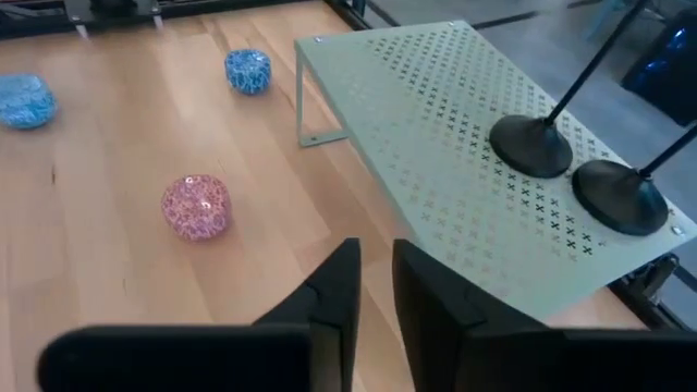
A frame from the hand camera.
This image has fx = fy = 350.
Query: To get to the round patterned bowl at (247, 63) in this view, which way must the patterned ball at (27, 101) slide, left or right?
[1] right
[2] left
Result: 1
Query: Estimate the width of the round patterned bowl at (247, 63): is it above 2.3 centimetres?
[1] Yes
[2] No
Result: 1
